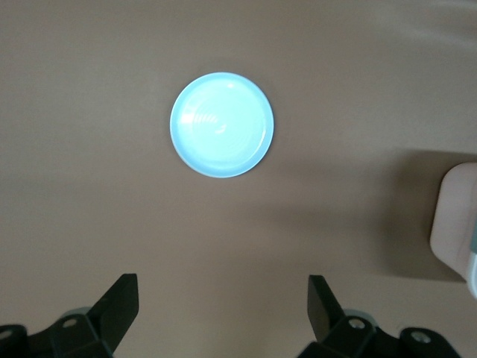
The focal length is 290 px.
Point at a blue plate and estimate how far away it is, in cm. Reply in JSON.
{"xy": [220, 115], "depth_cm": 52.5}
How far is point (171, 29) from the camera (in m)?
0.51
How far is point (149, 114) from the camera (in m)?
0.53
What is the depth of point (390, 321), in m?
0.59
